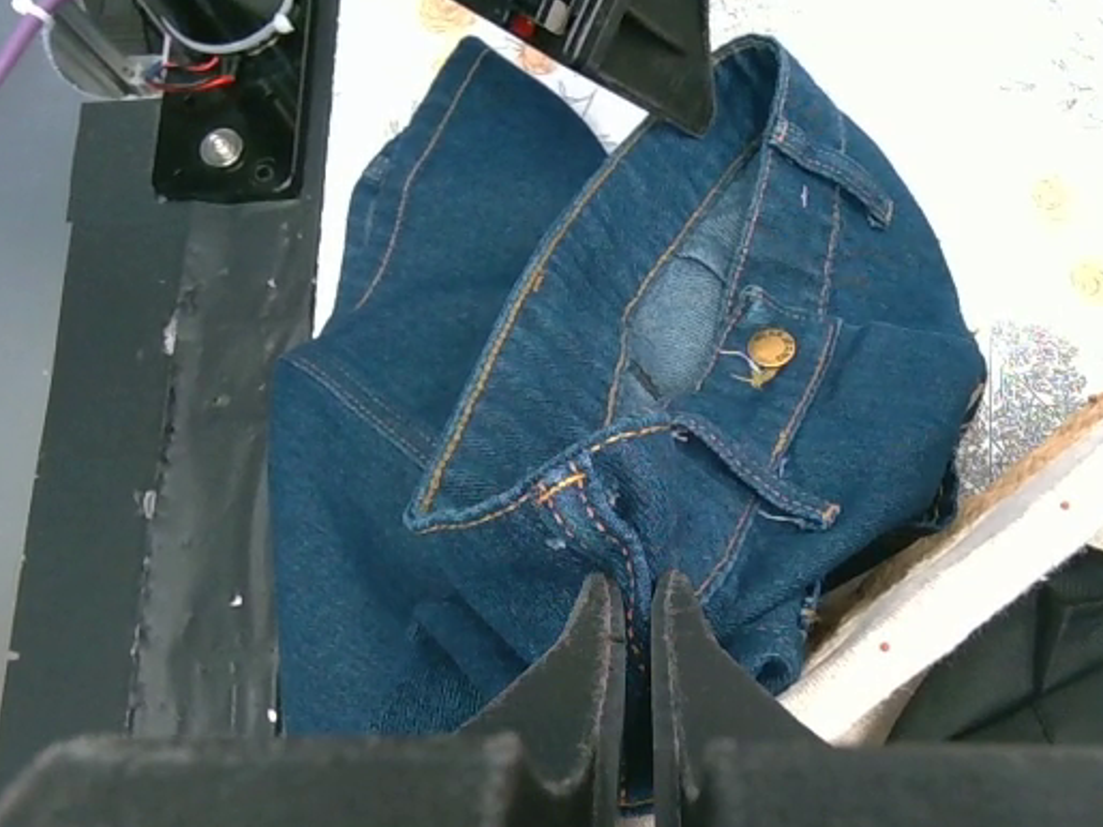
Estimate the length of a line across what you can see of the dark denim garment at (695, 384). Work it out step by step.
Physical span ~ 24.3 cm
Edges: (274, 388), (979, 382)
Span in the image = sqrt((979 - 274)**2 + (388 - 382)**2) = 705 px
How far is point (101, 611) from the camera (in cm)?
35.8
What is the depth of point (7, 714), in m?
0.35
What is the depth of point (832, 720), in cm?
16.2
